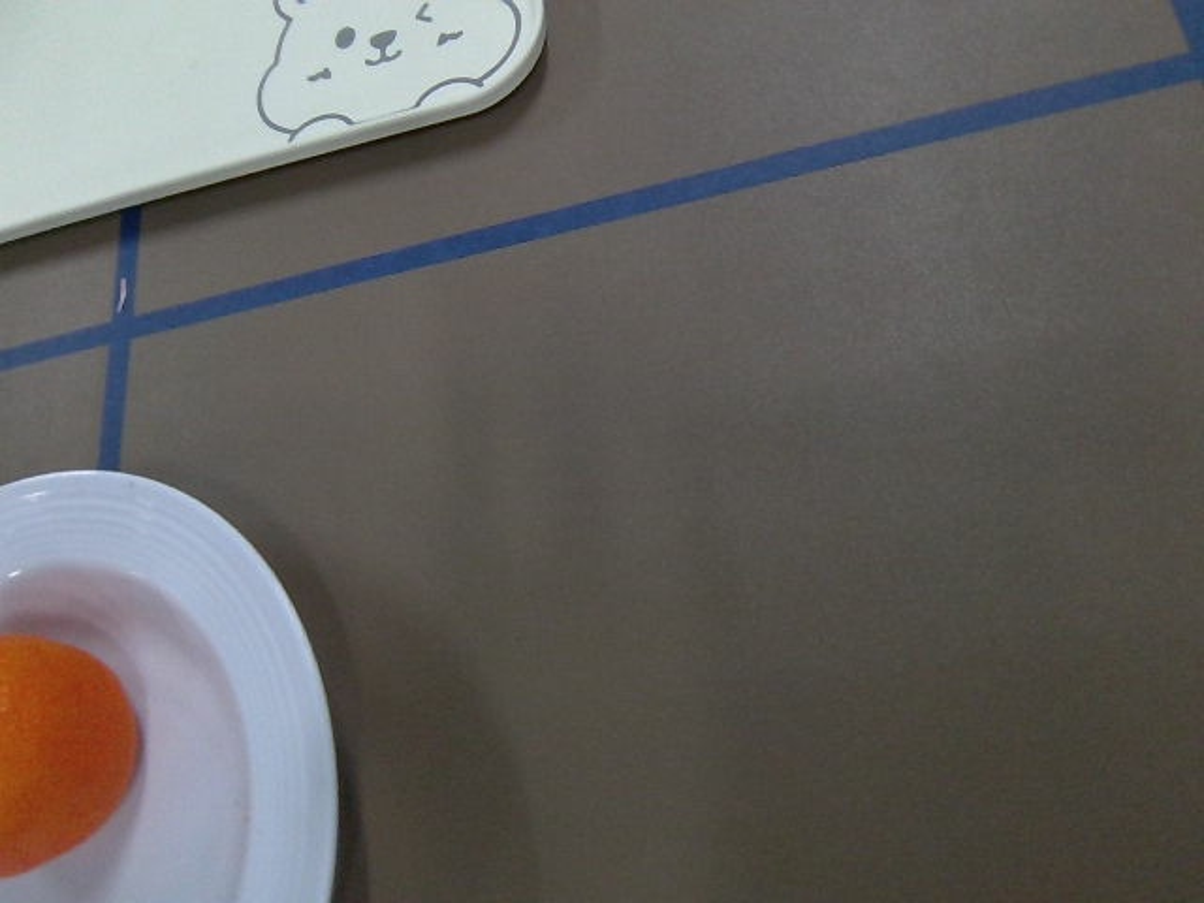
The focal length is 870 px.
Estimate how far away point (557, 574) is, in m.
0.271
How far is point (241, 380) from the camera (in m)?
0.325
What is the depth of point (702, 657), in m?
0.252
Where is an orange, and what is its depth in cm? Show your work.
Pixel: (68, 725)
Opposite edges: (69, 646), (69, 849)
Apparent size = 849 - 646 = 203 px
Actual size ~ 6.1 cm
Distance = focal length * actual size / apparent size = 870 * 6.1 / 203 = 26.1 cm
